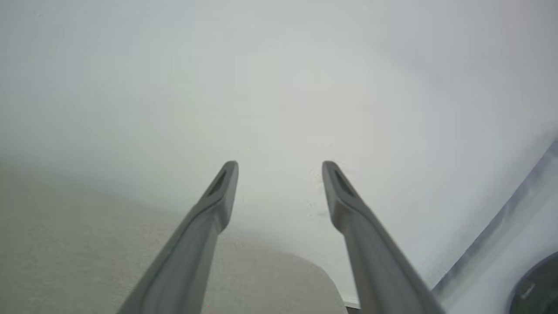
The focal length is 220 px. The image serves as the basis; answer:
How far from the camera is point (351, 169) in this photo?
56.9 cm

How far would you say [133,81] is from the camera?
1.538 feet

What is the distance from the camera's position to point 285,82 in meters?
0.486

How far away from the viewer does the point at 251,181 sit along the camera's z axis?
56.4 cm

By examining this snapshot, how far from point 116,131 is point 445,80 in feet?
2.648

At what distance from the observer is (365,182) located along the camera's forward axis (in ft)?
1.919

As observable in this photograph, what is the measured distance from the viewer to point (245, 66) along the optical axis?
0.471m

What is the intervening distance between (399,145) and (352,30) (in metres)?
0.309

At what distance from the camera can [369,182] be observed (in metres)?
0.587

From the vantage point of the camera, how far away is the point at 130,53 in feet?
1.478

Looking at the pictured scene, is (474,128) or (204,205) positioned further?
(474,128)

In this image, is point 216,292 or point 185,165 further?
point 185,165

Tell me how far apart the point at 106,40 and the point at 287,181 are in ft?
1.704

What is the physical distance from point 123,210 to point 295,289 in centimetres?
33.5

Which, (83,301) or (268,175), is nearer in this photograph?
(83,301)

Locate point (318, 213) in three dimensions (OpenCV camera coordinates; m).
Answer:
(0.119, 0.171, 0.610)

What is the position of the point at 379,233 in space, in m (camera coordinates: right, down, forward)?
(0.034, 0.026, 0.069)

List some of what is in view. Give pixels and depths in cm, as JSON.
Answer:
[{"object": "pale wall", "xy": [279, 65], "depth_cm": 47.4}]
